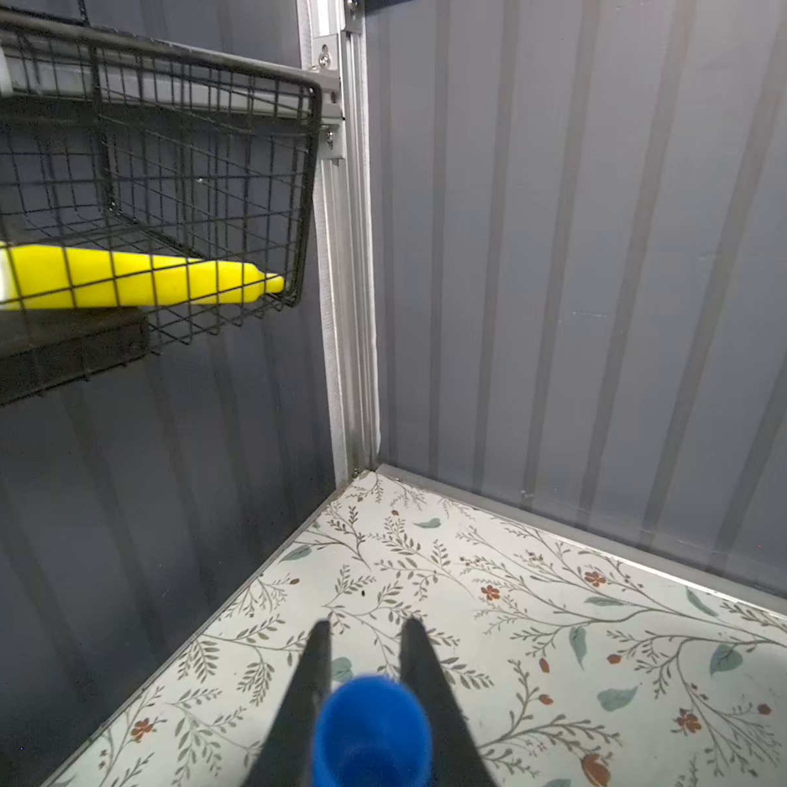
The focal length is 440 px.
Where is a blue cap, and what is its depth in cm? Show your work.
Pixel: (372, 733)
Opposite edges: (315, 731), (430, 731)
Size in pixels = 430 − 315 = 115 px
True size ≈ 1.7 cm
Distance from the camera = focal length × true size ÷ size in pixels = 440 × 1.7 ÷ 115 = 6.5 cm
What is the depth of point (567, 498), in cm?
46.0
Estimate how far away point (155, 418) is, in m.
0.336
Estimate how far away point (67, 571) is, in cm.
30.0
